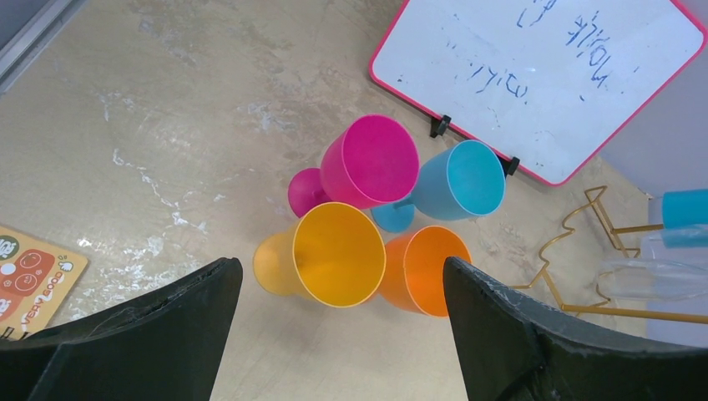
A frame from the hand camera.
Q: Panning a tight window horizontally from the small orange card at x=40, y=267 toward the yellow cup at x=321, y=261: is that a pan to the right or left?
A: Right
Q: Would a coin placed midway between the small orange card at x=40, y=267 and the yellow cup at x=321, y=261 be on the right of the yellow cup at x=321, y=261 in the photo?
A: No
